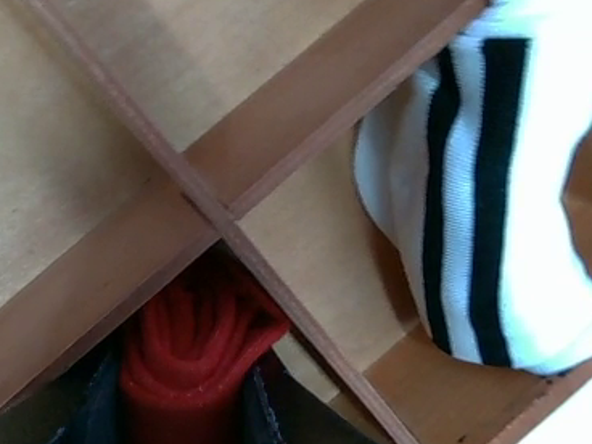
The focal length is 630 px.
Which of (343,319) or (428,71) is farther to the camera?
(343,319)

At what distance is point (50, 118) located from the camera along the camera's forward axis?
0.130m

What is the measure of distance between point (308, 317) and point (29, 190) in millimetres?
67

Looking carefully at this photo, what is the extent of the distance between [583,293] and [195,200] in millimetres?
91

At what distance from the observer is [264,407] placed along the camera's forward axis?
0.305 ft

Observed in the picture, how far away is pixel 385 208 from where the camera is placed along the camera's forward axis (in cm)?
16.0

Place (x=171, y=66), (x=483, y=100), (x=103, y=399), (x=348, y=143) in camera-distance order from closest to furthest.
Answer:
(x=103, y=399), (x=483, y=100), (x=171, y=66), (x=348, y=143)

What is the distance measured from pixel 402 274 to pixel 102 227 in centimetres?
8.3

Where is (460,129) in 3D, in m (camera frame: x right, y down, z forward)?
(0.030, -0.017, 0.121)

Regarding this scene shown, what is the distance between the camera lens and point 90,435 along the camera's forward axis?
81 millimetres

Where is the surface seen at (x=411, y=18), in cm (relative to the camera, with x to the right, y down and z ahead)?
(2.1, -3.7, 12.2)

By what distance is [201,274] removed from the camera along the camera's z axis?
0.127 m

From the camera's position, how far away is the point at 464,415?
0.153 meters

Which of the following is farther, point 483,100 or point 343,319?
point 343,319

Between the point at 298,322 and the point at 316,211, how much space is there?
4.7 centimetres

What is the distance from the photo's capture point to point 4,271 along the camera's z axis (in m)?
0.135

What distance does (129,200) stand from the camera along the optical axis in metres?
0.140
